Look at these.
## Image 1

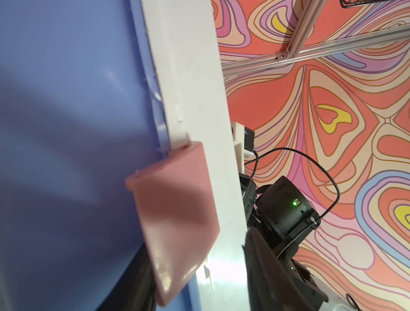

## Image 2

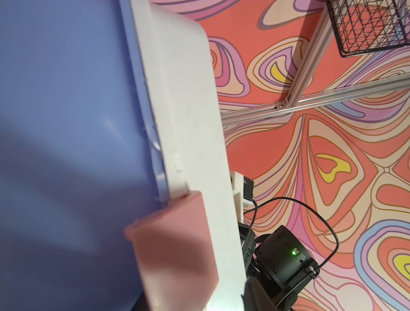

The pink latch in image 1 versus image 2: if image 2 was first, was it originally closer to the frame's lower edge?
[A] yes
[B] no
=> A
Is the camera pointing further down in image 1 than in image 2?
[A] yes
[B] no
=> A
